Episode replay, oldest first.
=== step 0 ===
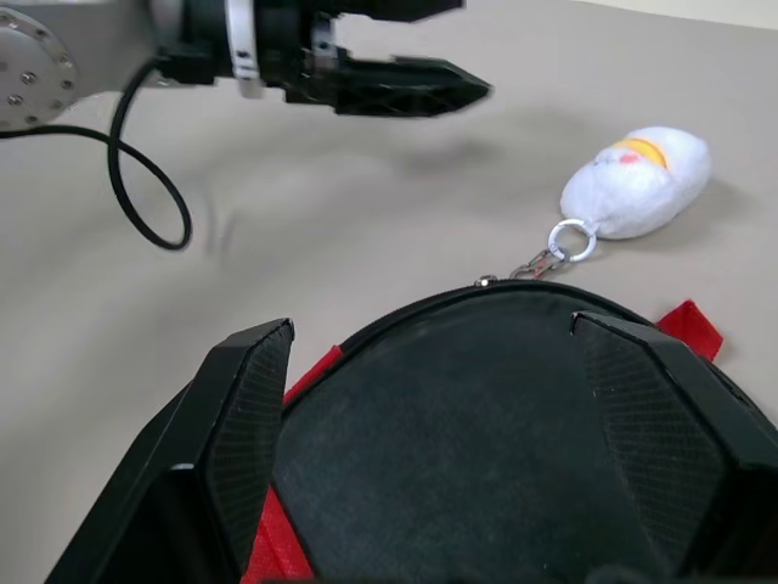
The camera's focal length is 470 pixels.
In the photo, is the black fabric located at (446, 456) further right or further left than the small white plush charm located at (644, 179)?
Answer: Left
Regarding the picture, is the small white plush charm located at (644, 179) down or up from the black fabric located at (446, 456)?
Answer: Up
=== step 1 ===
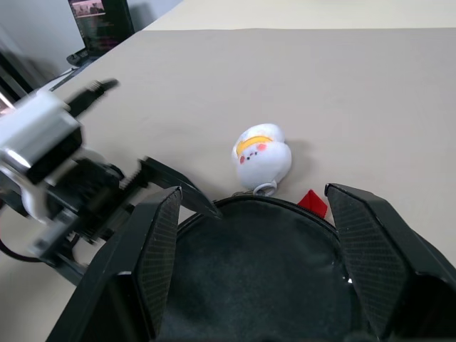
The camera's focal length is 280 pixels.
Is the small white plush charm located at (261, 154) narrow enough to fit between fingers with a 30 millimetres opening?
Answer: No
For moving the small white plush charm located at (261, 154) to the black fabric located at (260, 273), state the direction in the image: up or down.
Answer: Down
